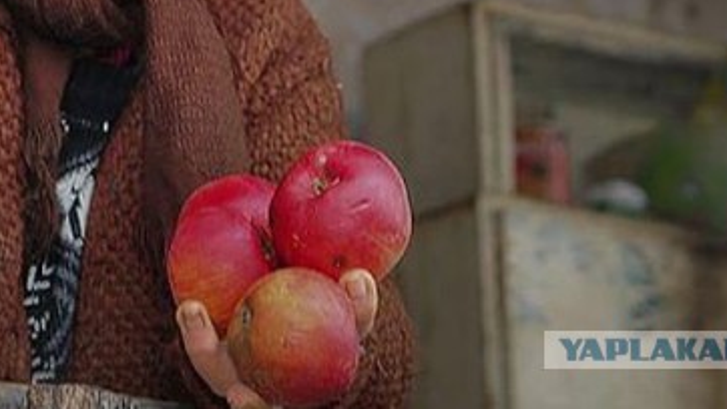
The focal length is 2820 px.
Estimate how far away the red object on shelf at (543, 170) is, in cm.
412.9
